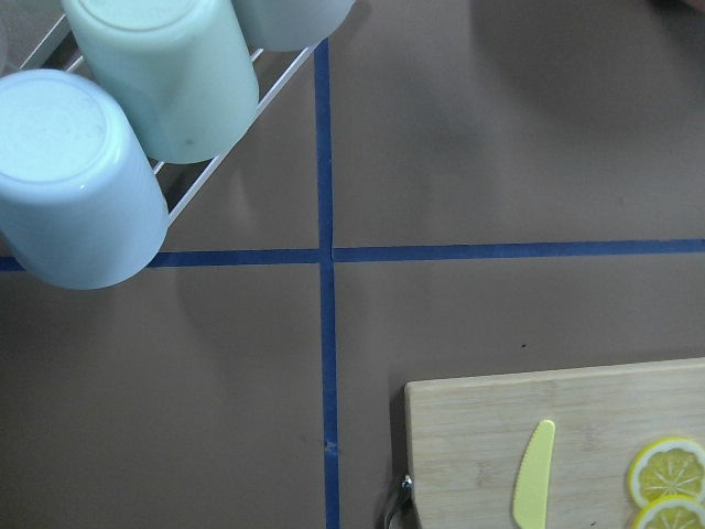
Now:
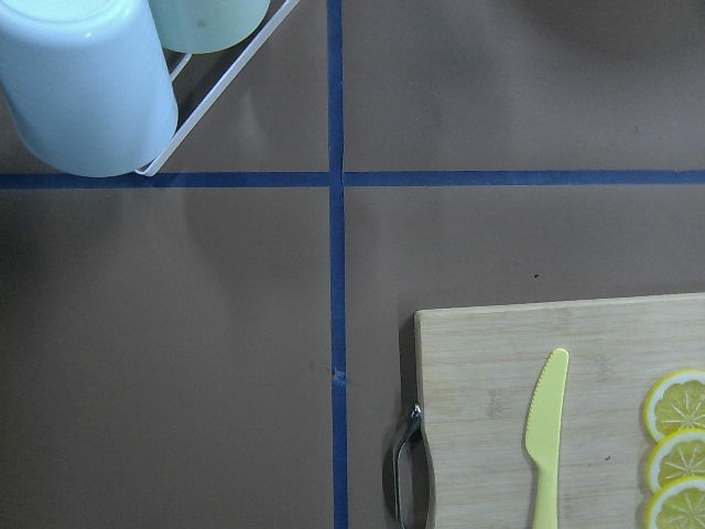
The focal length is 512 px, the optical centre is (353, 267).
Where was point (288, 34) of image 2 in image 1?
[276, 114]
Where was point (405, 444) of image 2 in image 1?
[397, 513]
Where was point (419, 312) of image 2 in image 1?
[409, 385]
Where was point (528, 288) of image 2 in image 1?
[515, 358]
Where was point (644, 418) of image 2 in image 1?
[629, 485]
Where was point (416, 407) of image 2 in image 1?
[407, 477]
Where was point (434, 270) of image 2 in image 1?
[423, 343]
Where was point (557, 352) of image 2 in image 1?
[544, 423]
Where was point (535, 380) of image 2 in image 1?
[523, 450]
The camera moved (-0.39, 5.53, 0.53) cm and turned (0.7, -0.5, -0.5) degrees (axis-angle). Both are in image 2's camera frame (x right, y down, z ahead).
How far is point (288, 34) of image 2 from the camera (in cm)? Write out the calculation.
In image 1: (276, 114)
Lens distortion: small
With the camera's turn undone = (276, 114) rotated by (-0.7, 0.5, 0.5) degrees = (282, 120)
Shift in y = 120 - 34 = 86 px
Pixels from centre = 120 - 267 = -147 px
Depth = (focal length · move down - pixels from centre · move ahead) / shift = (512 · 5.53 - (-147) · 0.53) / 86 = (2831.36 - (-77.91)) / 86 = 2909.27 / 86 = 33.8 cm
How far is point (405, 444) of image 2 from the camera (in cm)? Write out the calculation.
In image 1: (397, 513)
Lens distortion: small
With the camera's turn undone = (397, 513) rotated by (-0.7, 0.5, 0.5) degrees = (400, 521)
Shift in y = 521 - 444 = 77 px
Pixels from centre = 521 - 267 = 254 px
Depth = (focal length · move down - pixels from centre · move ahead) / shift = (512 · 5.53 - 254 · 0.53) / 77 = (2831.36 - 134.62) / 77 = 2696.74 / 77 = 35.0 cm
